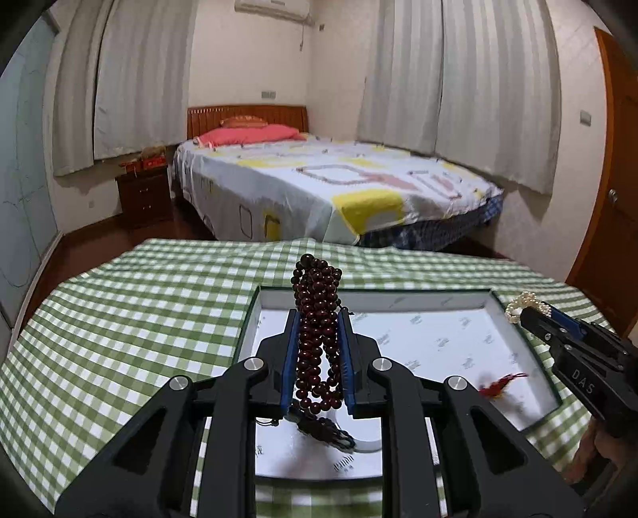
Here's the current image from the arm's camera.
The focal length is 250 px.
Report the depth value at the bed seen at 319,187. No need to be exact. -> 2 ft
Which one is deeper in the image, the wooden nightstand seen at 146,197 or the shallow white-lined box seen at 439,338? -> The wooden nightstand
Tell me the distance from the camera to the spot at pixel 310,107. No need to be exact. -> 8 ft
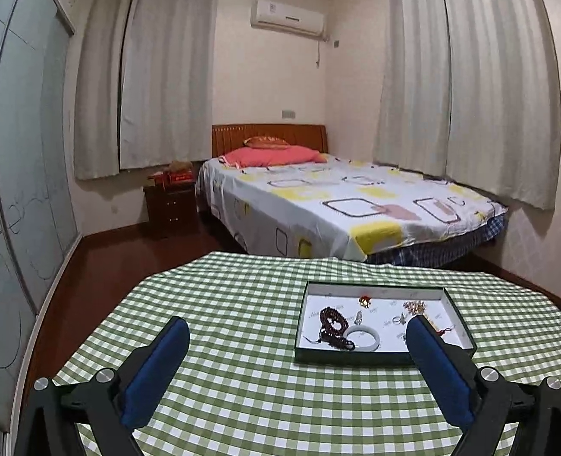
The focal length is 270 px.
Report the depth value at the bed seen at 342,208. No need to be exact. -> 3 ft
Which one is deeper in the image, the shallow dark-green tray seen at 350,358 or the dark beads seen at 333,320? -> The dark beads
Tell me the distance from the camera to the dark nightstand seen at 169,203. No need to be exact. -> 7 ft
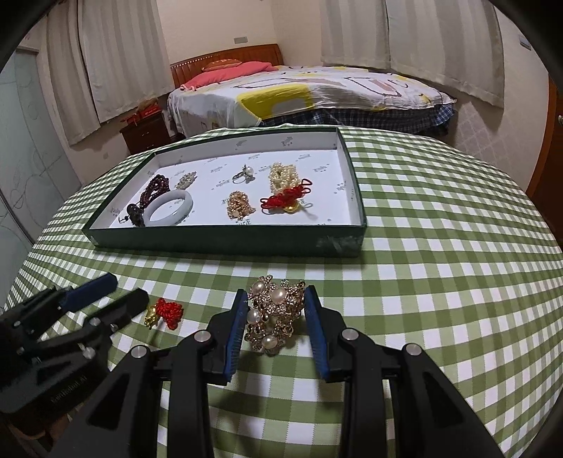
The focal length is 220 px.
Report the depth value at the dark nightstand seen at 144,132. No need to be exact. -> 5 ft
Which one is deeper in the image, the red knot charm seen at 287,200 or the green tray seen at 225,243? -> The red knot charm
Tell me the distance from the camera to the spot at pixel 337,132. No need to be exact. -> 1 ft
